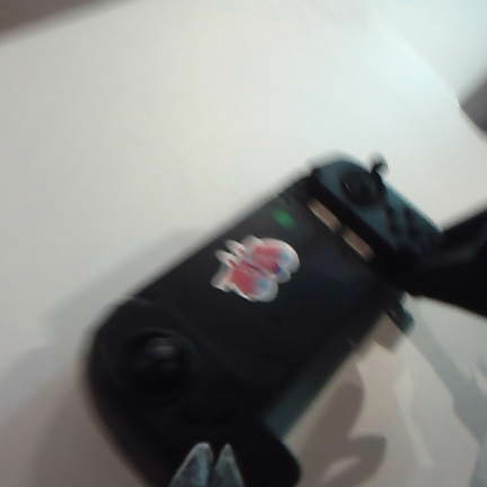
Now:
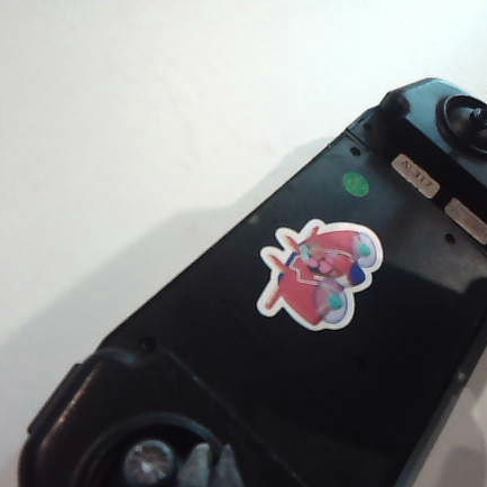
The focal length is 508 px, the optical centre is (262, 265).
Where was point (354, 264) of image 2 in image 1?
[279, 265]
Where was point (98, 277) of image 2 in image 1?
[120, 266]
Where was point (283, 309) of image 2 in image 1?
[232, 287]
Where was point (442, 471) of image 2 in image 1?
[332, 399]
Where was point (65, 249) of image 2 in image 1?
[101, 248]
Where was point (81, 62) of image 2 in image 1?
[113, 135]
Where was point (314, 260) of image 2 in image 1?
[253, 261]
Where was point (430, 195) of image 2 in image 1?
[333, 227]
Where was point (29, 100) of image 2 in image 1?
[82, 159]
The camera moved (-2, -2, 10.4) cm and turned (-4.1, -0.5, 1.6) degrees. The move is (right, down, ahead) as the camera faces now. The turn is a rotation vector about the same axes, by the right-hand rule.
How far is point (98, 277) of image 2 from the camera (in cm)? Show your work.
In image 1: (120, 266)
Lens distortion: small
Without the rotation = (120, 266) rotated by (4.1, 0.5, -1.6) degrees = (124, 234)
Shift in y = 234 - 277 = -43 px
Pixels from centre = 234 - 265 = -31 px
Depth = (focal length × move down - pixels from centre × move ahead) / shift = (508 × (-2) - (-31) × 10.4) / (-43) = (-1016 - (-322.4)) / (-43) = -693.6 / (-43) = 16.1 cm
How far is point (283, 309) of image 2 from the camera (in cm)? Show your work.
In image 1: (232, 287)
Lens distortion: small
Without the rotation = (232, 287) rotated by (4.1, 0.5, -1.6) degrees = (237, 251)
Shift in y = 251 - 309 = -58 px
Pixels from centre = 251 - 265 = -14 px
Depth = (focal length × move down - pixels from centre × move ahead) / shift = (508 × (-2) - (-14) × 10.4) / (-58) = (-1016 - (-145.6)) / (-58) = -870.4 / (-58) = 15.0 cm
